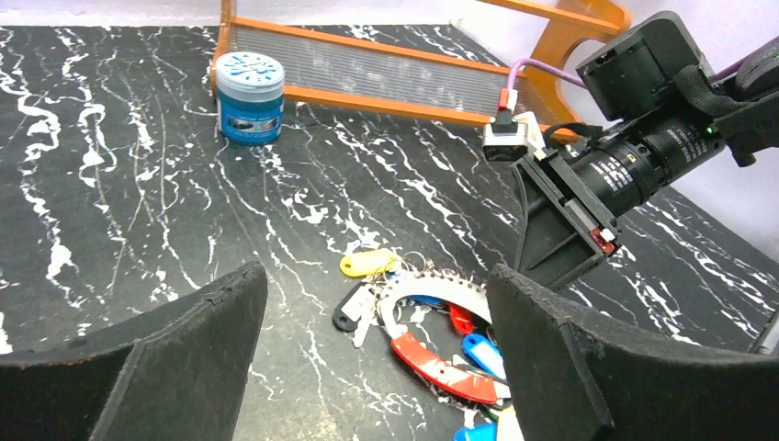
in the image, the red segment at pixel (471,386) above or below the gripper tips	below
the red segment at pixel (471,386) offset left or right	right by 65 mm
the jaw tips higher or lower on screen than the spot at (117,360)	higher
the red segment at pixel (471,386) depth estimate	278 mm
